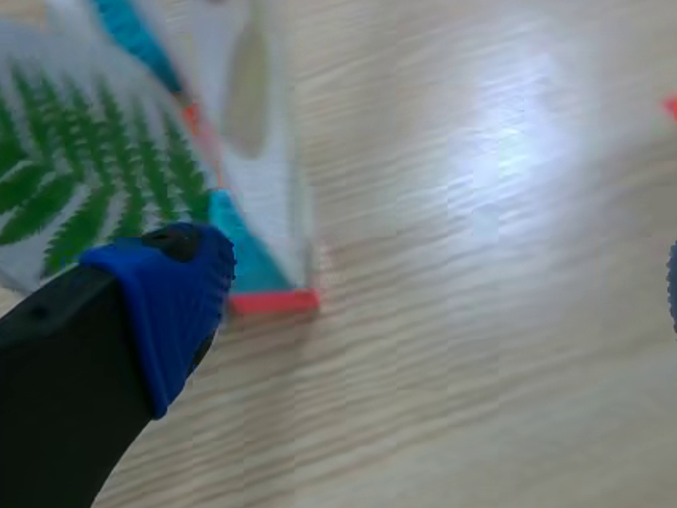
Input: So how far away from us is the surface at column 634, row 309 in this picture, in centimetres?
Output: Its depth is about 22.4 cm.
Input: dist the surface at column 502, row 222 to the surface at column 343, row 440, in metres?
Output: Roughly 0.103 m.
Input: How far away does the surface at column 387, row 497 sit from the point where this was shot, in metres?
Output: Close to 0.212 m.
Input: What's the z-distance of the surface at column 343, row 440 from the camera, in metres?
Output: I'd estimate 0.221 m.
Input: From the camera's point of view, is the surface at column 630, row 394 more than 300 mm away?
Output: no
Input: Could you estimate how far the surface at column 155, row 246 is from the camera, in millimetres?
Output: Estimated at 101 mm.
